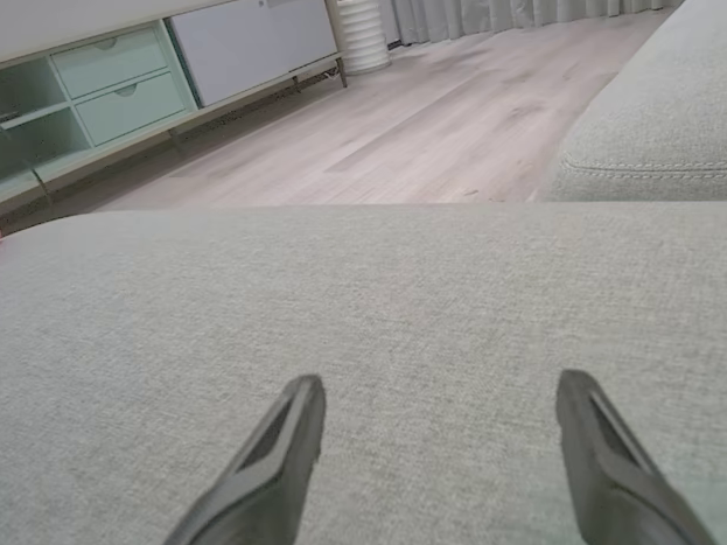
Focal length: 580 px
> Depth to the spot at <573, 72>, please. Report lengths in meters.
2.18
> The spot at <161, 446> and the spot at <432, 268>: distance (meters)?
0.11
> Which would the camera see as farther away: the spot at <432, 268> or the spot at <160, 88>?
spot at <160, 88>
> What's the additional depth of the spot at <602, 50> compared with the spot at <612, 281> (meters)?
2.23
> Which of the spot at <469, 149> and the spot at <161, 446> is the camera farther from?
spot at <469, 149>
